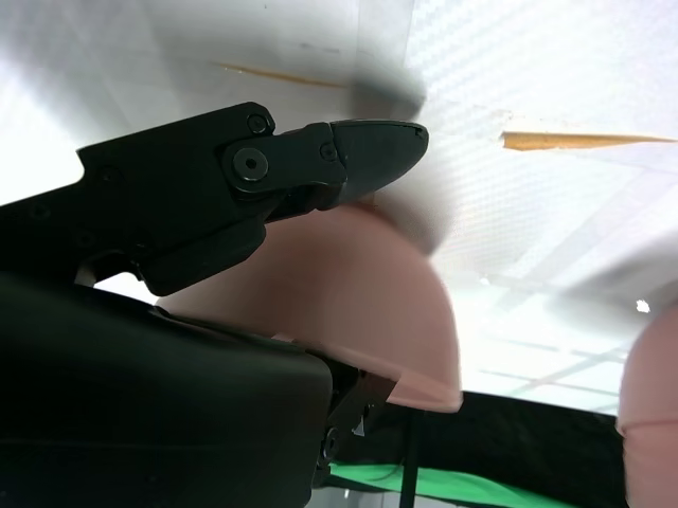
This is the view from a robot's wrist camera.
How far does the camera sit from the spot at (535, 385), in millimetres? The spot at (535, 385) sits about 415 mm away.
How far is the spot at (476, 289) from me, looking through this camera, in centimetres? 23.3 cm from the camera.
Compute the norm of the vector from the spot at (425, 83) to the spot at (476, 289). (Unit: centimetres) Best guess: 14.3 cm.
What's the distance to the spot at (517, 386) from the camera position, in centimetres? About 43.0 cm from the camera.
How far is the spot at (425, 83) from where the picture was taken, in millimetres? Somewhere near 118 mm.
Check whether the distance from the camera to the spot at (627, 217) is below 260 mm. Yes
